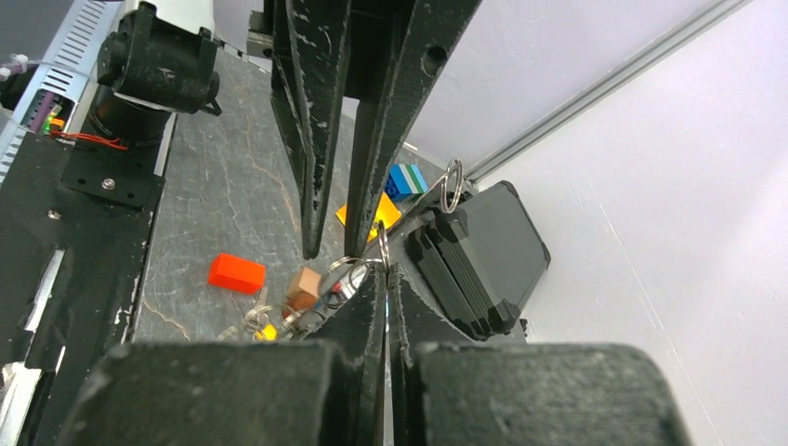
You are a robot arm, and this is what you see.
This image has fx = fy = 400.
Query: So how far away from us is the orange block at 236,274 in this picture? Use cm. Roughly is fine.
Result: 41
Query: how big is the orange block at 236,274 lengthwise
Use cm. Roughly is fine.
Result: 6
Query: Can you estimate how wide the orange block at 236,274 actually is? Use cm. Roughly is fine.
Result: 3
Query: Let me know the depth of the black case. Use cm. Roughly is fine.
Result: 63
